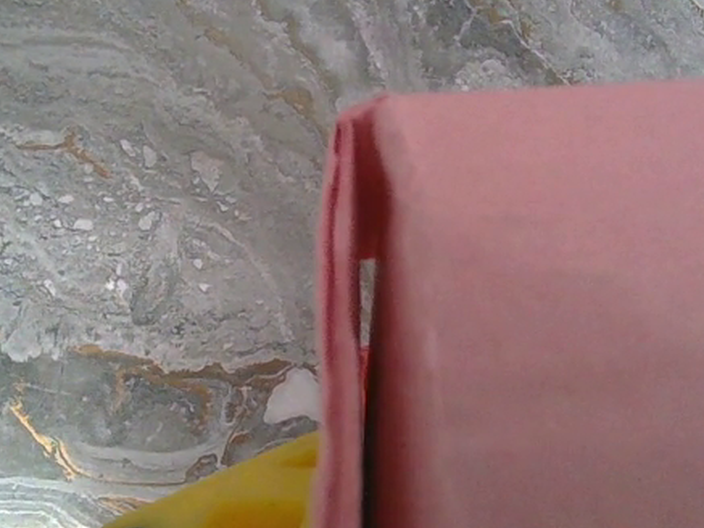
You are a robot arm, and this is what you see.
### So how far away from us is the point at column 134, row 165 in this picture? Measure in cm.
16.3 cm

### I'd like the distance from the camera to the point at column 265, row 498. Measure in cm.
7.2 cm

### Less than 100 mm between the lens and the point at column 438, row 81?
no

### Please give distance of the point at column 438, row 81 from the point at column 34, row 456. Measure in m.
0.160 m

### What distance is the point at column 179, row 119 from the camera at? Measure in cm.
16.7 cm

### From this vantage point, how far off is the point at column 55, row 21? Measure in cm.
14.9 cm

